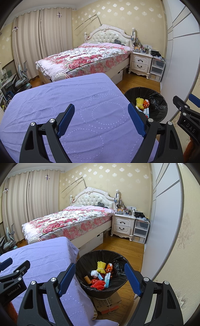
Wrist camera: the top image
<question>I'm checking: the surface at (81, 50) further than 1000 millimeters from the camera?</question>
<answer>yes</answer>
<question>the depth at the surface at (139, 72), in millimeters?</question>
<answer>Maybe 1672 millimeters.</answer>
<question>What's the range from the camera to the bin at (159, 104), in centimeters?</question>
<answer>Looks like 35.9 centimeters.</answer>
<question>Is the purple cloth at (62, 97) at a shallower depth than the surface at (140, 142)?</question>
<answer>no</answer>
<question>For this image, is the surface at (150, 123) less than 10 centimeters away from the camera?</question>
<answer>yes</answer>
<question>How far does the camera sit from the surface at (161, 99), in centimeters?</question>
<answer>34.9 centimeters.</answer>
